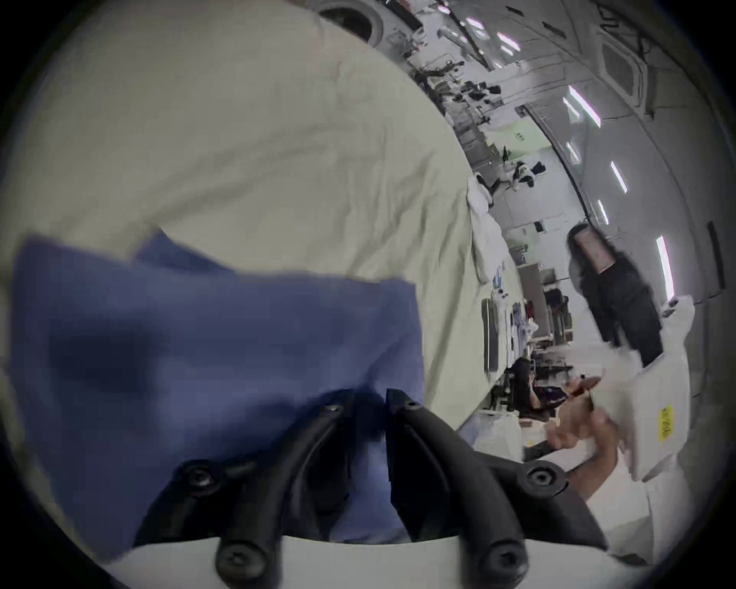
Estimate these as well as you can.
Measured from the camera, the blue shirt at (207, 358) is 7.3 cm away.
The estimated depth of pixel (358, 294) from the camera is 14.1 cm.
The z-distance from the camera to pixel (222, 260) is 10.6 cm.
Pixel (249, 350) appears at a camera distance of 8.6 cm.
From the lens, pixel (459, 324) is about 32.0 cm away.
